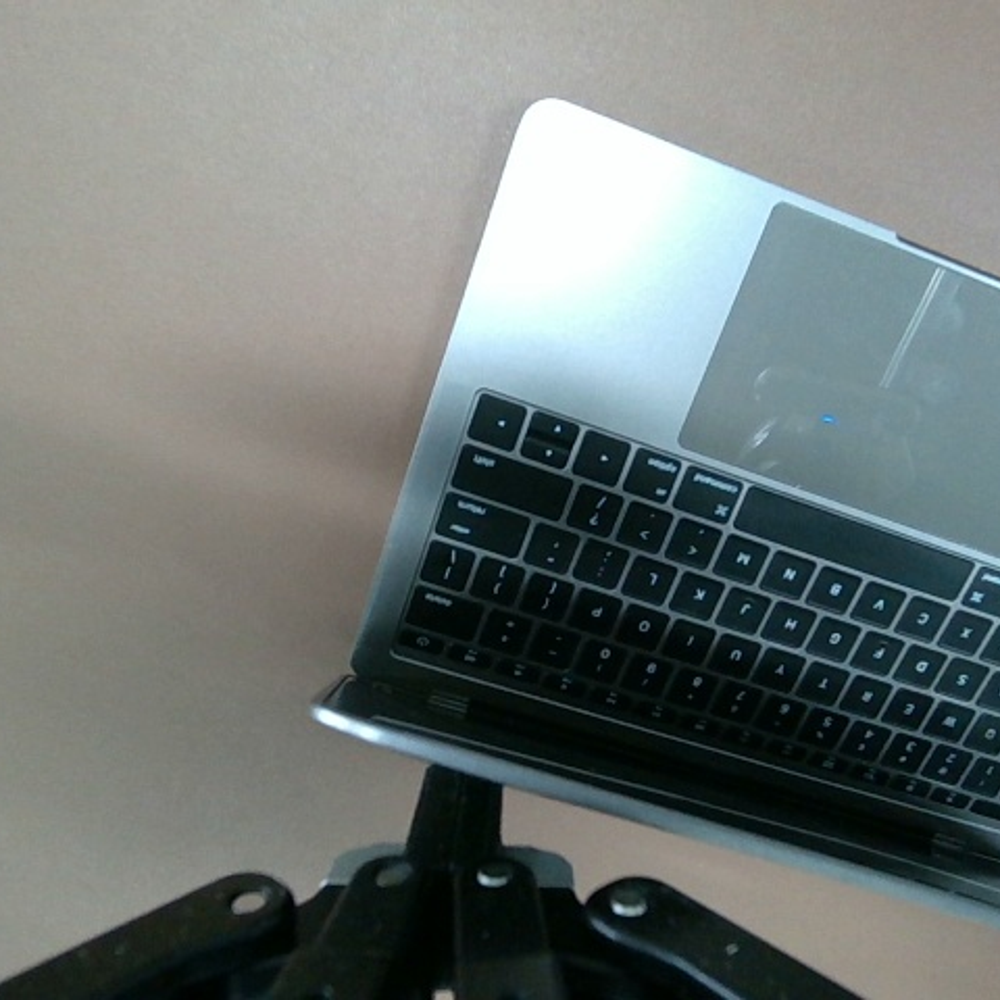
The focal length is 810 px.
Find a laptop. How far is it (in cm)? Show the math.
Pixel: (778, 561)
Endpoints: (740, 849), (949, 260)
Size in pixels = sqrt((949 - 740)^2 + (849 - 260)^2) = 625 px
Physical size: about 20.3 cm
Depth = focal length * physical size / size in pixels = 810 * 20.3 / 625 = 26.3 cm
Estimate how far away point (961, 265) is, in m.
0.26
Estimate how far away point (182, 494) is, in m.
0.29
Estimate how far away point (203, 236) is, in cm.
25.9
